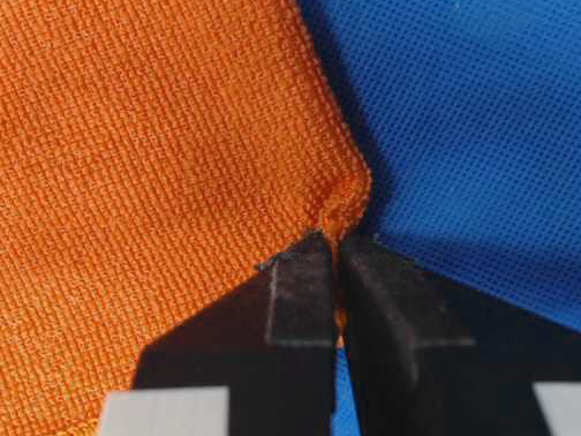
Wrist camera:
The towel at column 104, row 171 — depth?
A) 17 centimeters
B) 26 centimeters
Answer:
A)
Give the depth of the point at column 81, row 7 relative to the camera.
A) 33 centimeters
B) 17 centimeters
Answer:
B)
Is distance camera to the point at column 238, row 205 smaller than 8.4 centimeters?
A) Yes
B) No
Answer:
B)
what is distance of the point at column 515, row 170 to the camera
A) 15 centimeters
B) 27 centimeters
Answer:
A)
